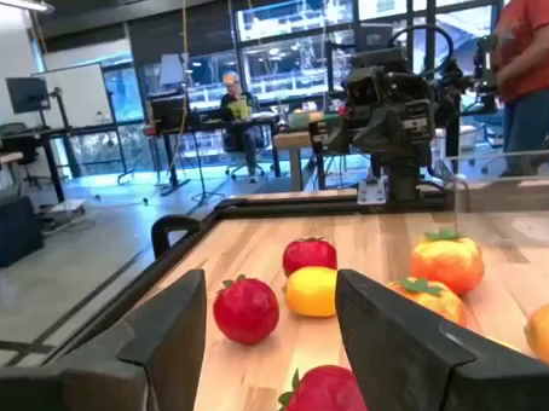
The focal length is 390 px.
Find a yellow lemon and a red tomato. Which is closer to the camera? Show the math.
Yellow lemon: pixel (310, 290), depth ≈ 42.5 cm
Red tomato: pixel (307, 252), depth ≈ 50.0 cm
Comparison: 42.5 < 50.0
Closer to the camera: yellow lemon
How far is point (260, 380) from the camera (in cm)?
35.9
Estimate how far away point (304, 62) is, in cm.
451.8
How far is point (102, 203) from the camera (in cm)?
496.0
